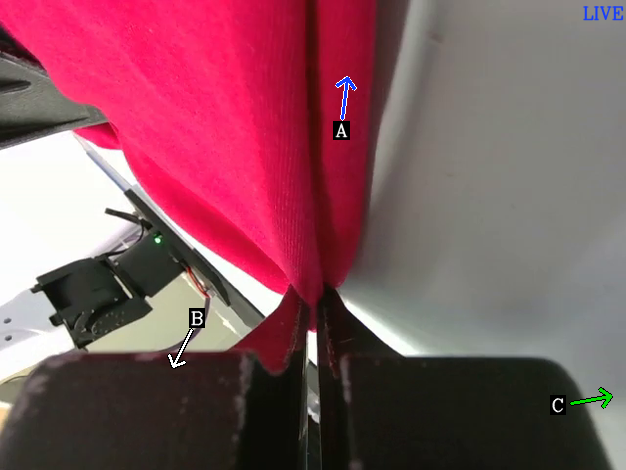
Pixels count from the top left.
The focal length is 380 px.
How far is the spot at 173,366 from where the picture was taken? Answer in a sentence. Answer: The distance between the camera and the spot at 173,366 comes out to 1.3 inches.
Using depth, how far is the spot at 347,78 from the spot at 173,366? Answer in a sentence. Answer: Taking depth into account, the spot at 347,78 and the spot at 173,366 are 2.3 inches apart.
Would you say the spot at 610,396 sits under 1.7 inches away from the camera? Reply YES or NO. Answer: NO
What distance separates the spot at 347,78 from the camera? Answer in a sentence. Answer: The camera is separated from the spot at 347,78 by 2.8 inches.
